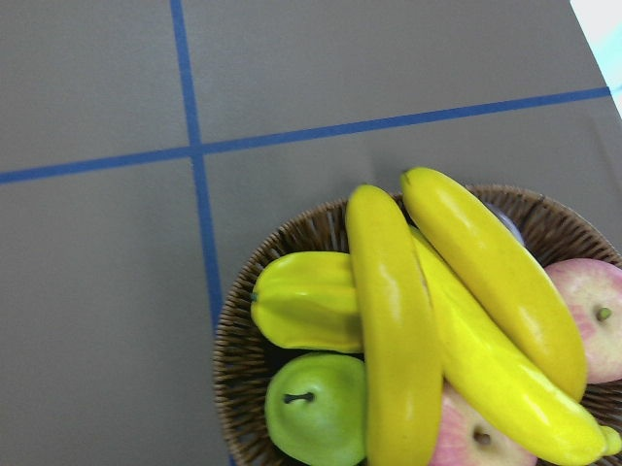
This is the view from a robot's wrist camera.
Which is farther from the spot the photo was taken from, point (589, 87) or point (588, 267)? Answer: Point (589, 87).
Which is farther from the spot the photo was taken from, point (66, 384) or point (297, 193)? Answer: Point (297, 193).
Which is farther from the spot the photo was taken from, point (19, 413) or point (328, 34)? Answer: Point (328, 34).
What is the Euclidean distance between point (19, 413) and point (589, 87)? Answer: 22.0 in.
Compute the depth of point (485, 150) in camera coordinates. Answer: 16.0 in.
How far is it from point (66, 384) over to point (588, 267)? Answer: 14.5 in.
